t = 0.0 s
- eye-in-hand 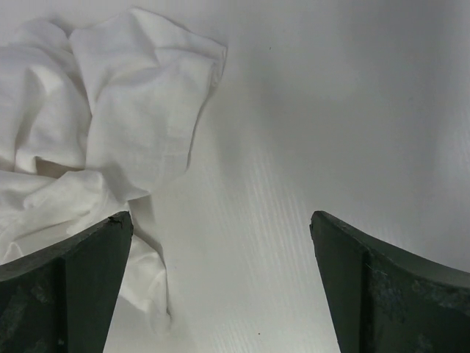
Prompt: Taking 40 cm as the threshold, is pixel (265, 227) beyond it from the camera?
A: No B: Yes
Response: A

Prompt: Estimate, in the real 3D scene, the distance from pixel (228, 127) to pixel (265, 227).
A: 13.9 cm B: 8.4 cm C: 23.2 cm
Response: B

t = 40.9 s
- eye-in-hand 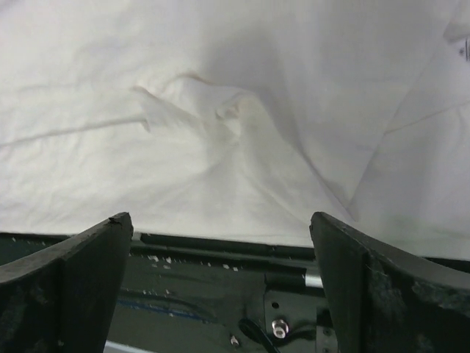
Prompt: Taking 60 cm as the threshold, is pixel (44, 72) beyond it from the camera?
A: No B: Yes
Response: A

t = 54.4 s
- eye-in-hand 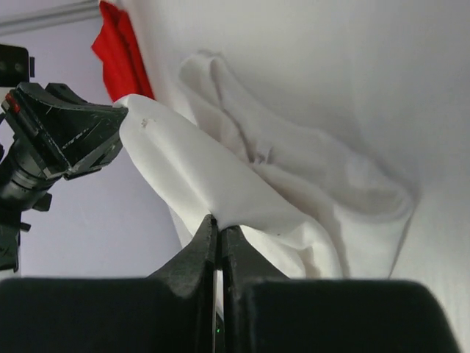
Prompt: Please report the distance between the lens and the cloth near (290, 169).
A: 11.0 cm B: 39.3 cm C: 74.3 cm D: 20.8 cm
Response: D

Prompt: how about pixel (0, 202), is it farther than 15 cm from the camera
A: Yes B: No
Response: A

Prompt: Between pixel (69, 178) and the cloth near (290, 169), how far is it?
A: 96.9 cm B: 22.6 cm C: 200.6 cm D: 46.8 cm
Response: B

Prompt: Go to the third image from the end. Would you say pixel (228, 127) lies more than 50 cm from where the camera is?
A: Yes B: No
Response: B

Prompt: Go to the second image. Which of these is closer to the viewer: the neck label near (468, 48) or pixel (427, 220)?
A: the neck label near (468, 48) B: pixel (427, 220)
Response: A

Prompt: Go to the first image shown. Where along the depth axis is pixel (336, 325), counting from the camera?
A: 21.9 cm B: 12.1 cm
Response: B

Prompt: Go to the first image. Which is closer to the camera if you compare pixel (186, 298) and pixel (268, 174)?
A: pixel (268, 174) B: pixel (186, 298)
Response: A

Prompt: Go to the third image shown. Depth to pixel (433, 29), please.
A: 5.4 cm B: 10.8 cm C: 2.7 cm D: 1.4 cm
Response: B

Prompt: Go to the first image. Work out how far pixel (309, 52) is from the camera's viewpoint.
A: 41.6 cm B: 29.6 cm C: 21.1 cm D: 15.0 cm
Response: C

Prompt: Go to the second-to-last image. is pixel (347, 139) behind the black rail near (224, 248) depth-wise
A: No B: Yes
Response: A

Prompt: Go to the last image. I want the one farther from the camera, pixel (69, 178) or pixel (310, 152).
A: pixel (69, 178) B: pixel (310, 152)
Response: A

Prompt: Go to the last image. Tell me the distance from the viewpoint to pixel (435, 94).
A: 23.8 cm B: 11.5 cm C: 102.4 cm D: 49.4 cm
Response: B

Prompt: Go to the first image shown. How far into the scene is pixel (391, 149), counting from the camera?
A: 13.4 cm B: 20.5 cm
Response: B

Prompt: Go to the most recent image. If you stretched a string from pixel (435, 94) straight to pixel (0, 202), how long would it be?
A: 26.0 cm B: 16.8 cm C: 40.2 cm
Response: C

